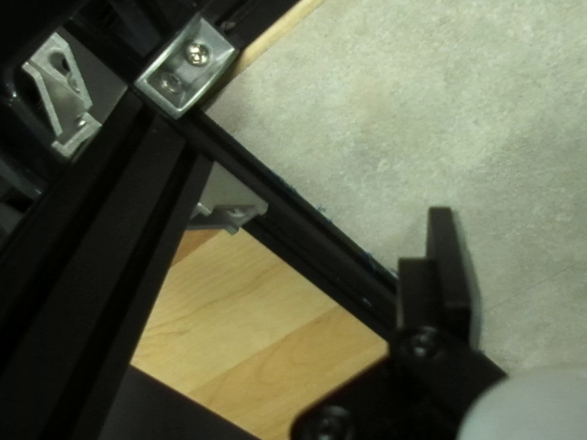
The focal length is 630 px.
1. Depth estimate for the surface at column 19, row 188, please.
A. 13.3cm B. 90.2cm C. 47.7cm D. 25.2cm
D
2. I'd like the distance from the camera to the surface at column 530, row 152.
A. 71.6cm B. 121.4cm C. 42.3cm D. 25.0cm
D
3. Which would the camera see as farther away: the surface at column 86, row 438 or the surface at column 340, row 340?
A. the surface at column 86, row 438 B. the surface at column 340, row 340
B
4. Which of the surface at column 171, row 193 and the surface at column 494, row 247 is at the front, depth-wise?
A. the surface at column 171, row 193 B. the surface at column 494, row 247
A
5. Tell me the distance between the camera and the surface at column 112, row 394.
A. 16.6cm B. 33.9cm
A
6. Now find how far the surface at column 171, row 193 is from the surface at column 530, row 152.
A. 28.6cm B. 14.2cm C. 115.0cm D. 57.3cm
B
